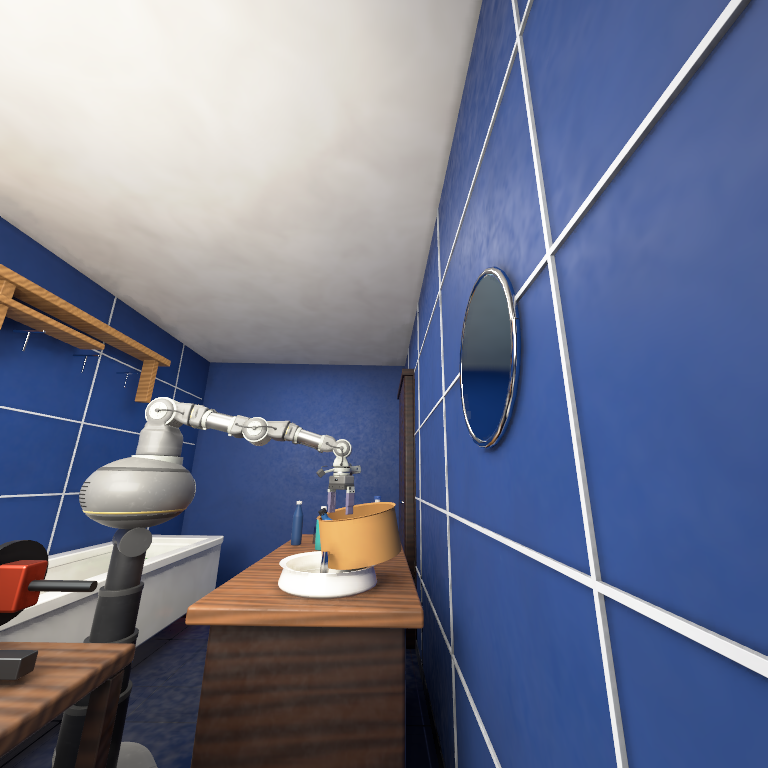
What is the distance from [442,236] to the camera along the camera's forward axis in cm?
167.2

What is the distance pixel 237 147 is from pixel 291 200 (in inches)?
13.25

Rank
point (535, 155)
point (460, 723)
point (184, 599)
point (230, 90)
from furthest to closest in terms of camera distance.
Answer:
point (184, 599)
point (230, 90)
point (460, 723)
point (535, 155)

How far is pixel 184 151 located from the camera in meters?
1.528

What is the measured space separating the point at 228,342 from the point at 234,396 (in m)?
0.816

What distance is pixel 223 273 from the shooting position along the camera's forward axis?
2434 millimetres

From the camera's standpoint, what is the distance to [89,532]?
8.408ft

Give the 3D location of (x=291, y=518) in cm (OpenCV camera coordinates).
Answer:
(-104.8, 152.3, 380.2)

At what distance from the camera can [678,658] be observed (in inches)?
12.56

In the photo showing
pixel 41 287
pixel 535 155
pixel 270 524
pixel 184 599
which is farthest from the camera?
pixel 270 524

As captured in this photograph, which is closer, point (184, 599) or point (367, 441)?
point (184, 599)

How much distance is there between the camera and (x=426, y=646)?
6.428 ft

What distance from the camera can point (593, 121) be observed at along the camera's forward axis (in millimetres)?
466

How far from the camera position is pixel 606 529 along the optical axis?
0.424 metres

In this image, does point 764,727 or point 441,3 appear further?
point 441,3

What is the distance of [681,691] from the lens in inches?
12.41

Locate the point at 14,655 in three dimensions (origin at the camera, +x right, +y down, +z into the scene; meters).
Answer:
(-0.701, 0.515, 0.637)

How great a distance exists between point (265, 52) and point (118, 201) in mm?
1219

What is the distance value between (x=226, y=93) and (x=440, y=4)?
2.705 ft

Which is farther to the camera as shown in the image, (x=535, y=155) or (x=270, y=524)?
(x=270, y=524)

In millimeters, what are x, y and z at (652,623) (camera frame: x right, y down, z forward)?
(280, 250, 350)

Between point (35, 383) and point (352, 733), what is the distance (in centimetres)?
264.0

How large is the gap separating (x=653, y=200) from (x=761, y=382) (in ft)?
0.727
